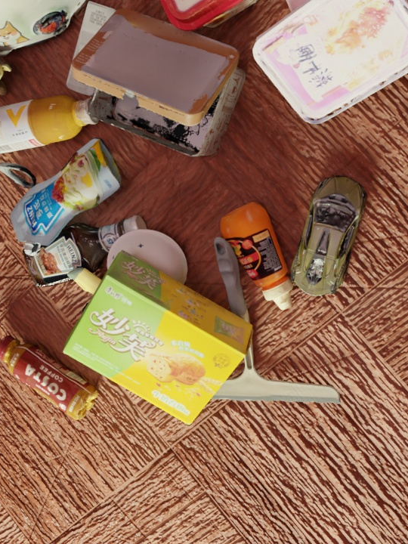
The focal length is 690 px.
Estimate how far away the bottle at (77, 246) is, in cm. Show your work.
Edges: (28, 268), (146, 224)
True span ~ 18.9 cm
Span in the image = sqrt((146 - 28)**2 + (268 - 224)**2) = 126 px
Depth = focal length * true span / span in the image = 690 * 18.9 / 126 = 103.5 cm
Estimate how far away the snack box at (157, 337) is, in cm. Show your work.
Edges: (90, 299), (228, 378)
True span ~ 21.3 cm
Span in the image = sqrt((228 - 90)**2 + (378 - 299)**2) = 159 px
Depth = focal length * true span / span in the image = 690 * 21.3 / 159 = 92.4 cm
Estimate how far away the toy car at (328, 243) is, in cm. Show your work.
Edges: (346, 176), (310, 295)
True span ~ 16.0 cm
Span in the image = sqrt((346 - 310)**2 + (295 - 176)**2) = 124 px
Depth = focal length * true span / span in the image = 690 * 16.0 / 124 = 89.0 cm
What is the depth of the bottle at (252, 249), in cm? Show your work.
Edges: (236, 208), (287, 308)
True span ~ 15.0 cm
Span in the image = sqrt((287 - 236)**2 + (308 - 208)**2) = 112 px
Depth = focal length * true span / span in the image = 690 * 15.0 / 112 = 92.4 cm
